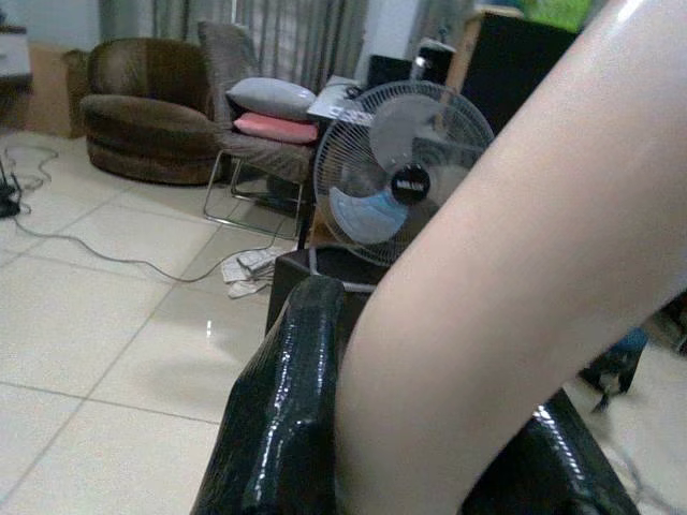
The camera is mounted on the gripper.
The camera sees pixel (386, 234) at a depth of 995 mm.
From the lens, pixel (464, 64) is about 1074 mm away.
The camera is separated from pixel (654, 299) by 64 mm.
